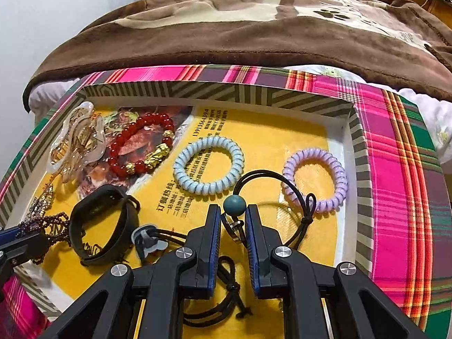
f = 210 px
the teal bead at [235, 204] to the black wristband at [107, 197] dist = 4.0 in
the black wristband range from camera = 5.6 in
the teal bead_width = 0.5 in
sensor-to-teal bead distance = 4.6 in
